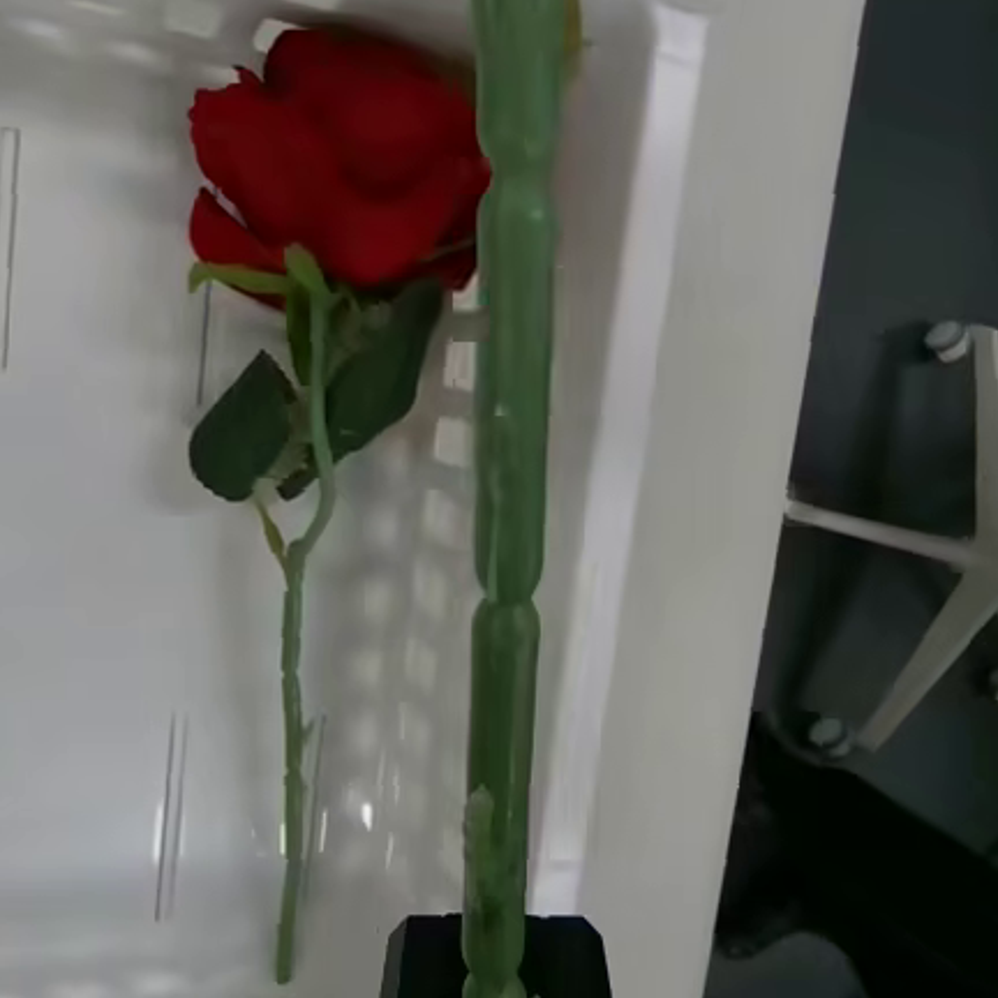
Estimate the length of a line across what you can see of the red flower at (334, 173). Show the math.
Actual size ≈ 6.2 cm
Opposite edges: (319, 266), (358, 31)
Size in pixels = √((358 − 319)² + (266 − 31)²) = 238 px
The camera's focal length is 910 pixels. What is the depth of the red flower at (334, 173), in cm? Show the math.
Distance from the camera = focal length × actual size / size in pixels = 910 × 6.2 / 238 = 23.7 cm
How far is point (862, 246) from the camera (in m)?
1.391
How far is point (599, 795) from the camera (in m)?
0.388
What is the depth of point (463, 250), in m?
0.269
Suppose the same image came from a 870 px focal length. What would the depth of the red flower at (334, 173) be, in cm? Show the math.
Distance from the camera = focal length × actual size / size in pixels = 870 × 6.2 / 238 = 22.7 cm
